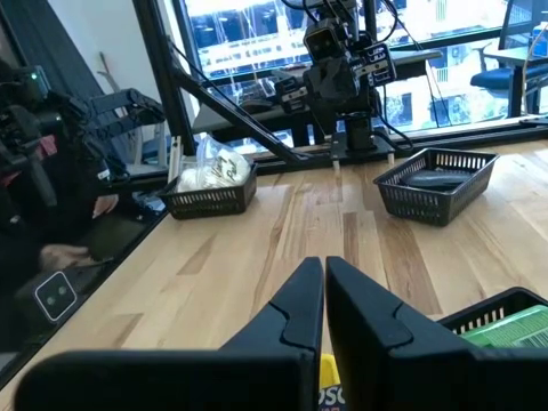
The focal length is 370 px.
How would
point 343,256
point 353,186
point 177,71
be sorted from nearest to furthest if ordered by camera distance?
point 343,256, point 353,186, point 177,71

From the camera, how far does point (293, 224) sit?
54.6 centimetres

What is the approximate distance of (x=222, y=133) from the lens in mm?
1081

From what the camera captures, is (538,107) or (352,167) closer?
(352,167)

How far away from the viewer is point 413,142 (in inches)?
29.81

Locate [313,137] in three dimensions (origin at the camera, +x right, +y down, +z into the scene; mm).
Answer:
(124, -210, 1147)

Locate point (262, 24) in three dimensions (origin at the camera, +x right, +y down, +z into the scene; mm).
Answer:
(-103, -1620, 3323)

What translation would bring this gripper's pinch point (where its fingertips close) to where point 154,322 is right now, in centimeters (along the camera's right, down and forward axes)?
(-14.2, 10.5, 28.8)

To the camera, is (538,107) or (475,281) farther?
(538,107)

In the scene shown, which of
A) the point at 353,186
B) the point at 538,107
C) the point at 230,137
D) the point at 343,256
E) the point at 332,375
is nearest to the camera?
the point at 332,375

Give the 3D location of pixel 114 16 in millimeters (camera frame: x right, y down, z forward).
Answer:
(-1319, -1568, 3133)

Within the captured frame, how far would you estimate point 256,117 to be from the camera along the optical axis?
1086 millimetres

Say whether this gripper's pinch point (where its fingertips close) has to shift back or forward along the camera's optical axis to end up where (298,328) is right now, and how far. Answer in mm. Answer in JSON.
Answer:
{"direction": "back", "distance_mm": 44}

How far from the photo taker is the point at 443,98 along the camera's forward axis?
3316mm

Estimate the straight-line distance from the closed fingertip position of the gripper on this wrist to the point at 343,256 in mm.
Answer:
341

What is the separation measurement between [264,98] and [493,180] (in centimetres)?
80.2

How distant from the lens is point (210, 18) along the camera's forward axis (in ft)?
11.153

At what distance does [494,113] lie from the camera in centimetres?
319.2

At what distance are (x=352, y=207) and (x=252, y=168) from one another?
0.198 metres

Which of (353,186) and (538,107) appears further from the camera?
(538,107)

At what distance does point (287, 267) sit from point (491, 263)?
222mm

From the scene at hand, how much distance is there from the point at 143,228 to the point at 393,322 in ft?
2.005

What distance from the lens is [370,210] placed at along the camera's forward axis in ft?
1.765

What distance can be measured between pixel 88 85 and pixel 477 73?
10.831 feet

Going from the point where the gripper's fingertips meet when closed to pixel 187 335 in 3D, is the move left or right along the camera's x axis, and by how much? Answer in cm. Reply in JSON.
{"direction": "left", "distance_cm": 10.0}

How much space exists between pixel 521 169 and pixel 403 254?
303 millimetres

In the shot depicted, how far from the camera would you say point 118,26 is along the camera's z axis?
10.390ft
